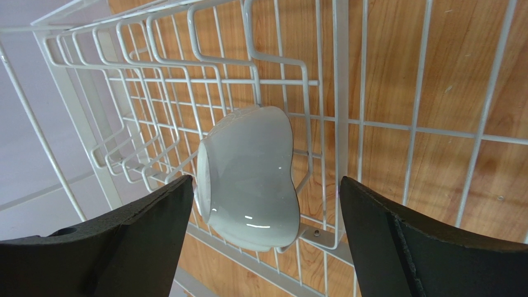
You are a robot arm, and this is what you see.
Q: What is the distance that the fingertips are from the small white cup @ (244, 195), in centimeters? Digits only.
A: 1.6
